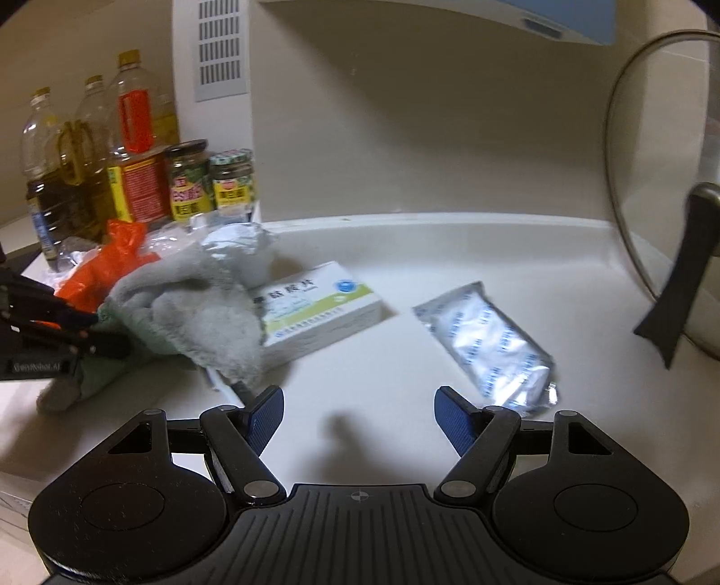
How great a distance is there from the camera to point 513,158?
29.2 cm

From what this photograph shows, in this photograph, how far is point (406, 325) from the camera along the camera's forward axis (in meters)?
0.275

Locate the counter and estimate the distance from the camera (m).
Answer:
(405, 251), 0.323 m

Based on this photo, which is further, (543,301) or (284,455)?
(543,301)

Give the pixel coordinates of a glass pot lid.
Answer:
(667, 188)

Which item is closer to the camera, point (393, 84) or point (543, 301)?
point (393, 84)

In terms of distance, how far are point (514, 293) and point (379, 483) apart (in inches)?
9.31

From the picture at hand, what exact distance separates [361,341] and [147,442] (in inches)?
7.76

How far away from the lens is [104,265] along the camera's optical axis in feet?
0.846

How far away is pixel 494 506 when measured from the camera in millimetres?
49

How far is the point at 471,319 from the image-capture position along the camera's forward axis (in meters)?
0.243

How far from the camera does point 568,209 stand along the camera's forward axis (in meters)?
0.338

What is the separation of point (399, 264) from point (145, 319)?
0.765ft

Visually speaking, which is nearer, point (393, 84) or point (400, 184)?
point (393, 84)

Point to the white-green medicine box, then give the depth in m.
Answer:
(314,305), 0.255 m

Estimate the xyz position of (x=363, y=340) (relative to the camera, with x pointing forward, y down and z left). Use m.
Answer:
(0.261, 0.024, -0.004)

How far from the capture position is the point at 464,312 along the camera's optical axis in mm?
251

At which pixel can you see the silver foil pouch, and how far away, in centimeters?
(490, 346), 22.2 centimeters

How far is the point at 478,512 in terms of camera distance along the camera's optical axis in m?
0.049

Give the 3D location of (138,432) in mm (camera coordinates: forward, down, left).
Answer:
(71, 32, 58)

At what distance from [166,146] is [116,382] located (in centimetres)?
36.1
